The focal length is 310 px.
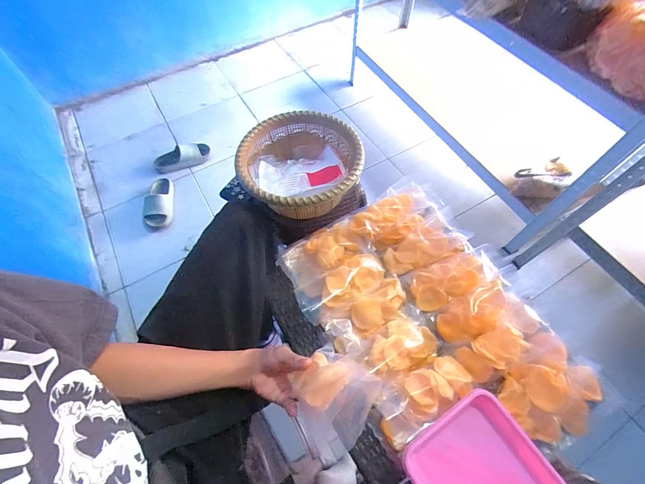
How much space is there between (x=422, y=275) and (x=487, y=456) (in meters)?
0.30

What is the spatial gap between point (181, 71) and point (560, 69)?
184.3cm

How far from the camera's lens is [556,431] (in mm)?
509

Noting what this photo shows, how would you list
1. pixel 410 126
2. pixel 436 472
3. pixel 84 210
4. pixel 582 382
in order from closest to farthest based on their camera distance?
1. pixel 436 472
2. pixel 582 382
3. pixel 84 210
4. pixel 410 126

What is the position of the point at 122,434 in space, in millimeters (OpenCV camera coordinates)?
(-214, 207, 332)

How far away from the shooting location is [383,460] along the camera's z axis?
519 millimetres

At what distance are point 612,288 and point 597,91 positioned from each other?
2.313ft

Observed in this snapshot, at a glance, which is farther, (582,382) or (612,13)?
(612,13)

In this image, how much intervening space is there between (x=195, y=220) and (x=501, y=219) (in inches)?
50.19

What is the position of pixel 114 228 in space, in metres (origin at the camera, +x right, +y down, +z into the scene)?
(-0.884, -0.058, 1.315)

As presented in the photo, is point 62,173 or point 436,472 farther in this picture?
point 62,173

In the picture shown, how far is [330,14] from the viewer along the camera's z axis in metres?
1.99

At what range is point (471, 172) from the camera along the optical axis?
4.513 ft

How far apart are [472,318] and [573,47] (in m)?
0.76

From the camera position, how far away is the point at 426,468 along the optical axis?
47.3 centimetres

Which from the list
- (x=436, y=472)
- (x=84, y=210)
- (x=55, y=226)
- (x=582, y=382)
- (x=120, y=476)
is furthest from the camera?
(x=84, y=210)

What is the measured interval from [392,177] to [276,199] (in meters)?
0.99

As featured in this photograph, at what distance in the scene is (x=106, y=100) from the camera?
5.624 ft

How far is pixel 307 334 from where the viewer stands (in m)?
0.62

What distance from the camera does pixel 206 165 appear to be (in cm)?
141.0

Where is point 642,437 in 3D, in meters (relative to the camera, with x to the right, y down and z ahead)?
(0.986, 0.603, 0.951)

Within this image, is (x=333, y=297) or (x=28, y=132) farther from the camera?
(x=28, y=132)

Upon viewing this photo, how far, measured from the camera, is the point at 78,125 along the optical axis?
163.5 centimetres
